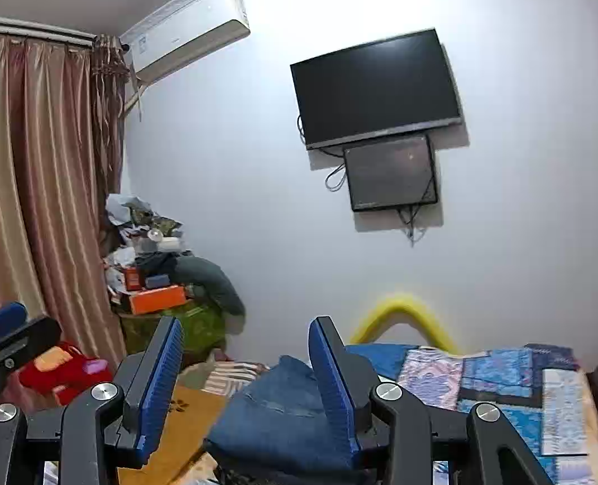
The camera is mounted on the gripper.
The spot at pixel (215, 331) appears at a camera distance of 180.3 cm.
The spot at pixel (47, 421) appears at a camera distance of 6.1 cm.
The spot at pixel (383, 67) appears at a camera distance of 129.5 cm.
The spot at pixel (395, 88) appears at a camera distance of 129.3 cm.
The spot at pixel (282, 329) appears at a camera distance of 177.5 cm.
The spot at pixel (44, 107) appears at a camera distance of 141.6 cm.
